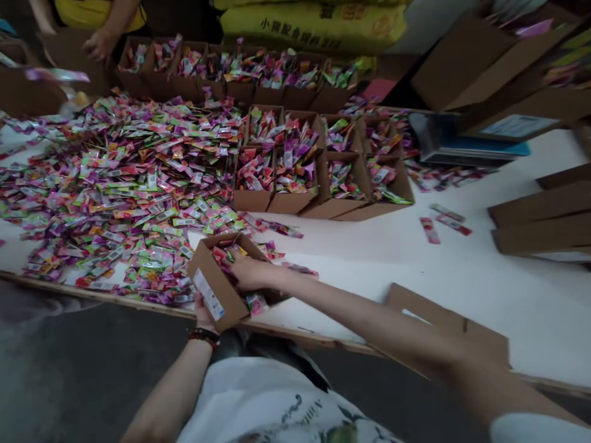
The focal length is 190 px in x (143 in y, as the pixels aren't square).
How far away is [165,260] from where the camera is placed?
18.89 inches

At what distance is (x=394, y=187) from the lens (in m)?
0.693

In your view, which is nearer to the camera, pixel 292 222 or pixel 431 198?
pixel 292 222

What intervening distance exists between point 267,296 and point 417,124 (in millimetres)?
1060

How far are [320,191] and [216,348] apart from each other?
1.781ft

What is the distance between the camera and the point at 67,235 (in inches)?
15.68

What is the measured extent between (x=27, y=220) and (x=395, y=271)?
48.91 inches

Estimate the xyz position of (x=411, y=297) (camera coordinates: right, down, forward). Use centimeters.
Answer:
(32.0, 30.4, 76.0)

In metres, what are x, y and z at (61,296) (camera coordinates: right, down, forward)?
(-0.812, 0.371, 0.441)

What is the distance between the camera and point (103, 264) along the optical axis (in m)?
0.420

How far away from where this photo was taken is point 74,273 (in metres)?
0.390

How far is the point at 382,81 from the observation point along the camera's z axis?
1.327 meters

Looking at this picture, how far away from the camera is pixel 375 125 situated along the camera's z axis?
74.7 cm

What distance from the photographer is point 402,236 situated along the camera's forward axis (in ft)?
2.761

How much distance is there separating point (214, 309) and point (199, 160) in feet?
1.933

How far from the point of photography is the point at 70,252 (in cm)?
38.4

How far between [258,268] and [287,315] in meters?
0.399

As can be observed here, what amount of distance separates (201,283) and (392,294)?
1.948 ft

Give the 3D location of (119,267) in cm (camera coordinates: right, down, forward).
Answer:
(-52.9, 19.4, 45.2)
